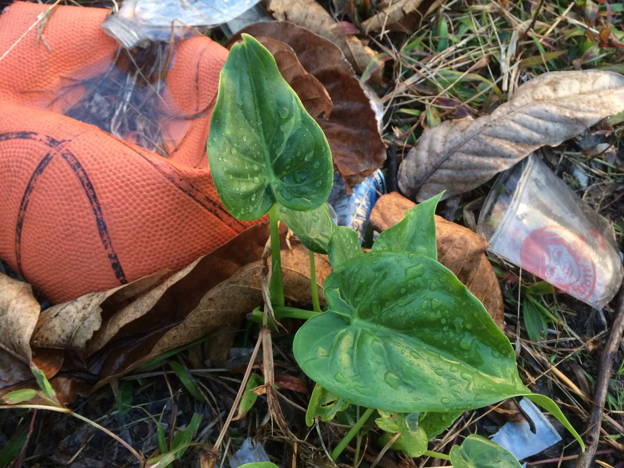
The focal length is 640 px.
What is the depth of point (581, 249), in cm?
62.0
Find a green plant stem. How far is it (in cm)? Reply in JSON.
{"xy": [275, 260], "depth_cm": 48.3}
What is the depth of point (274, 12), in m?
0.679
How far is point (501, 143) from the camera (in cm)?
61.0
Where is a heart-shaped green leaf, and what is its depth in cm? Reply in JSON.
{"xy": [410, 340], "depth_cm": 38.4}
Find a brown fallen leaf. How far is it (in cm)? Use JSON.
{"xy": [224, 308], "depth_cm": 50.9}
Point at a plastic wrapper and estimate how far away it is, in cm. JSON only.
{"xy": [356, 201], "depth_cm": 61.7}
